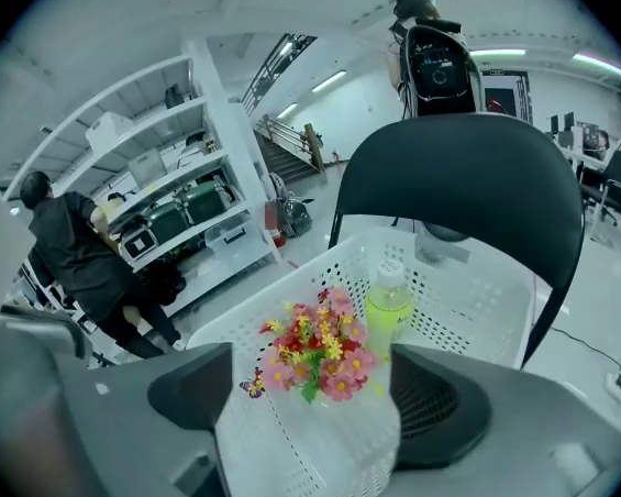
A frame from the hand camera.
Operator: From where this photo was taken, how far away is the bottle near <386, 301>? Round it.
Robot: 7 in
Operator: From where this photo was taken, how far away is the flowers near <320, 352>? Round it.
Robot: 7 in
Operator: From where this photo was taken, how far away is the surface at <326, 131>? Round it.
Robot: 180 in
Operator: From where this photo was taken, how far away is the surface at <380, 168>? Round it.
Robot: 11 in
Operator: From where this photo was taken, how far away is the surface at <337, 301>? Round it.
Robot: 9 in
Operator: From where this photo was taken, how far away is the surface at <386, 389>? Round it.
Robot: 9 in
